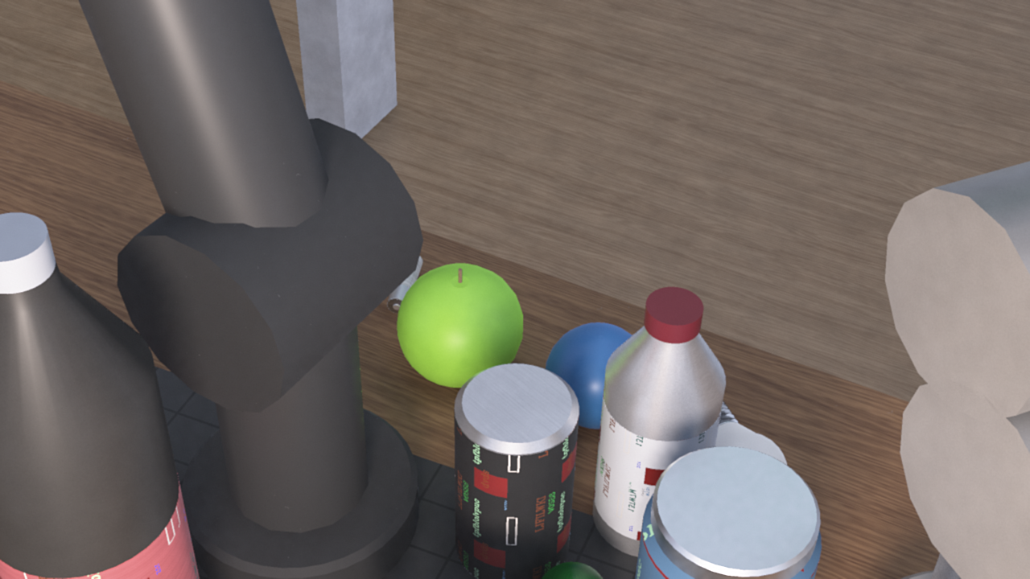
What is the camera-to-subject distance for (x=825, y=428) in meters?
0.899

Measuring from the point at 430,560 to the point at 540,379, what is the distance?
0.455ft

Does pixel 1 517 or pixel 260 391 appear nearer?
pixel 1 517

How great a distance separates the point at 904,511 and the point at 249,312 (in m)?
0.433

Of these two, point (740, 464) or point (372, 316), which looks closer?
point (740, 464)

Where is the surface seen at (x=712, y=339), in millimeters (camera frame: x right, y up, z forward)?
(135, -34, 959)

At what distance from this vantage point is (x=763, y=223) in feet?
7.323

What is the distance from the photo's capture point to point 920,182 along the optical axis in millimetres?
2321

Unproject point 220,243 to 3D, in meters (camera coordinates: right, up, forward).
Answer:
(-0.133, 0.021, 0.635)

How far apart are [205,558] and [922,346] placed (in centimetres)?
41.1

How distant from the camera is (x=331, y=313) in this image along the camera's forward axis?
668 millimetres

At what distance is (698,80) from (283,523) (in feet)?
6.186

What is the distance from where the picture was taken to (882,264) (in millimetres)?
2162

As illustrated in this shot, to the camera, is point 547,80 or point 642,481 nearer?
point 642,481

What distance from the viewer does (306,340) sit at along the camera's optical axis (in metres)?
0.656

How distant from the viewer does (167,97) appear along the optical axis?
61.1 cm

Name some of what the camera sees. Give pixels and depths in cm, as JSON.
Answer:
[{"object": "can", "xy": [514, 471], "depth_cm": 72.8}]

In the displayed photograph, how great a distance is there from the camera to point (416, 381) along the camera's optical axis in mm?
923
